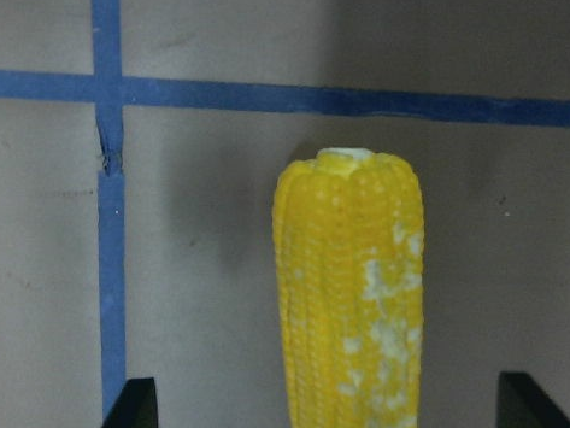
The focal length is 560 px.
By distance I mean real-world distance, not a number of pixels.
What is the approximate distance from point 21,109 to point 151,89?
0.140ft

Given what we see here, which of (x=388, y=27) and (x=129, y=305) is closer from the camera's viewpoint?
(x=388, y=27)

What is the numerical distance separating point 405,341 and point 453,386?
2.41 inches

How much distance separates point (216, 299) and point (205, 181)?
45 mm

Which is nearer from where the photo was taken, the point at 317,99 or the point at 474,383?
the point at 317,99

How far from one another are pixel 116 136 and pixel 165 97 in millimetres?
22

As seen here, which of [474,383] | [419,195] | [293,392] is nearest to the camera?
[419,195]

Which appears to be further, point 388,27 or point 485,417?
point 485,417

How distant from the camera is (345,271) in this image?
6.47 inches

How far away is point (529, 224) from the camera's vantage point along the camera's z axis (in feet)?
0.657

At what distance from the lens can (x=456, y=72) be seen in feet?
0.597

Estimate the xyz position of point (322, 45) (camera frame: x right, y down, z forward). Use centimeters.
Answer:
(1.2, -5.4, 17.6)

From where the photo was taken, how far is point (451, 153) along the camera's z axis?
190 mm

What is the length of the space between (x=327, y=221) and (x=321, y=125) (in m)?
0.039

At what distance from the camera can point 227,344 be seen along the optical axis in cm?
20.9

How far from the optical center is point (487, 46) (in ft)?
0.588

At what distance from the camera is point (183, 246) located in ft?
0.643

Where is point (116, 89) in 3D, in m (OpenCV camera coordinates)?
(-0.054, -0.040, 0.178)

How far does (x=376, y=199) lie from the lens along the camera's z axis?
6.35 inches

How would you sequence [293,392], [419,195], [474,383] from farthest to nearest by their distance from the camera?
[474,383] > [293,392] > [419,195]

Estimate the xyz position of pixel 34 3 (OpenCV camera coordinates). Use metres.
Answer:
(-0.077, -0.065, 0.168)

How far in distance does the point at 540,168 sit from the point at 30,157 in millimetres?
173

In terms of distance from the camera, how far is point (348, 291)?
0.166 meters
